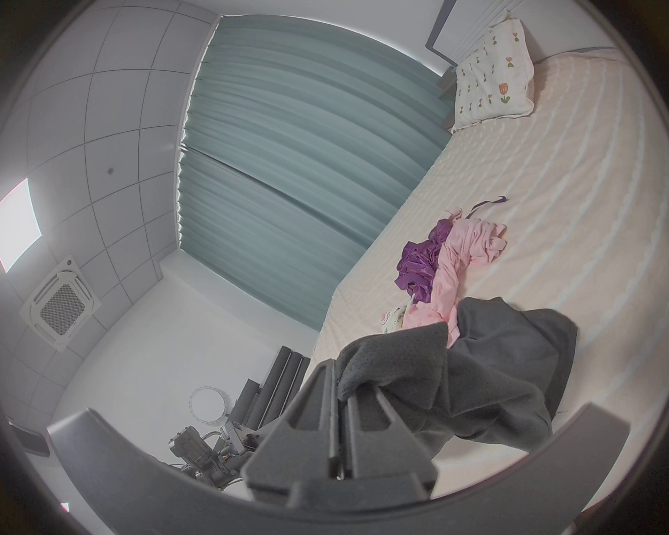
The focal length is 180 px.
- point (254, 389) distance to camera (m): 1.88
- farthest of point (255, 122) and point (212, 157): point (212, 157)
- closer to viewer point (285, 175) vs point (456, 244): point (456, 244)
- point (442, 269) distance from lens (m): 0.39
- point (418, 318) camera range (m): 0.36
